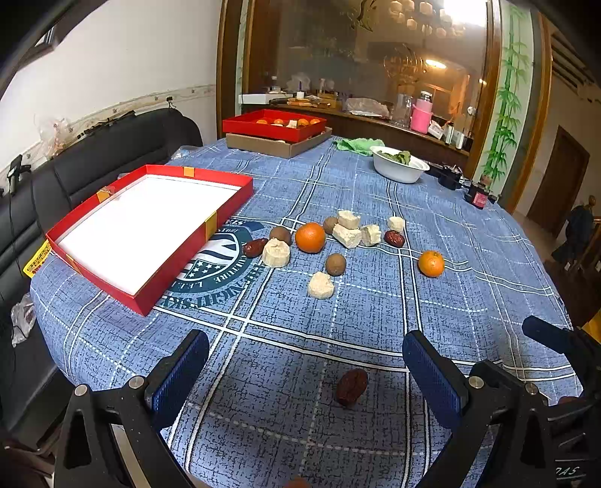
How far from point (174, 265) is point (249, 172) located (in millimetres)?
282

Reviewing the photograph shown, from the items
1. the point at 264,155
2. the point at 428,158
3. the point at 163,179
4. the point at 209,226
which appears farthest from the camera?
the point at 428,158

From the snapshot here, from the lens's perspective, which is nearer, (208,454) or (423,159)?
(208,454)

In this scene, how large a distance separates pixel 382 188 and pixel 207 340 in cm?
42.9

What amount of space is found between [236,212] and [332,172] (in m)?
0.237

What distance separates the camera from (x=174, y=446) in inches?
3.84

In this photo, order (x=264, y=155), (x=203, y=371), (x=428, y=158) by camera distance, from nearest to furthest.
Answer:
(x=203, y=371)
(x=264, y=155)
(x=428, y=158)

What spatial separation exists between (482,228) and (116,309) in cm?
60.8

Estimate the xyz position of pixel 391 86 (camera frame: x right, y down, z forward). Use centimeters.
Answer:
(42.7, -86.4, 79.9)

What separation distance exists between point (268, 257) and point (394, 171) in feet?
1.221

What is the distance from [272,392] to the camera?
0.141m

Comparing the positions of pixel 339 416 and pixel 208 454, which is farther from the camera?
pixel 339 416

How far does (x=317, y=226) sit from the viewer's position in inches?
9.81

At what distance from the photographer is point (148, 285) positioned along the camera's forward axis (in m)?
0.173

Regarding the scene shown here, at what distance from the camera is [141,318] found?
0.173 metres

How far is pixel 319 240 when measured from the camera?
0.810 feet

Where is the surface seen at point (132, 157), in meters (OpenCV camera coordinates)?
(-0.884, -0.572, 0.862)

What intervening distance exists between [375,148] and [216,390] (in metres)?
0.572

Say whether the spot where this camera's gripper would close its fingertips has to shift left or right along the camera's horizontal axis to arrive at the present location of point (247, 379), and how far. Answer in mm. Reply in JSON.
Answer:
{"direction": "left", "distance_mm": 39}

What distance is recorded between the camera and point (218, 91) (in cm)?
109.9

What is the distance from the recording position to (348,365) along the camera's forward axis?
16.5 cm

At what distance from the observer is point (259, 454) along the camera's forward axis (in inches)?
4.13

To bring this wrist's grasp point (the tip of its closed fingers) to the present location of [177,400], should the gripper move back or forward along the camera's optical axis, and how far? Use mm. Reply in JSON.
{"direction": "back", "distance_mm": 64}

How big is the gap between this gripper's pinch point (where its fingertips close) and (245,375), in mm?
63

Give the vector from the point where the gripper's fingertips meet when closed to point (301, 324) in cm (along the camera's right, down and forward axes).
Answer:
(-0.1, 1.4, 5.9)

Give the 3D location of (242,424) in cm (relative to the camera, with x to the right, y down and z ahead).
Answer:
(-3.8, 10.1, 12.0)

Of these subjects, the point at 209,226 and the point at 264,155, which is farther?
the point at 264,155
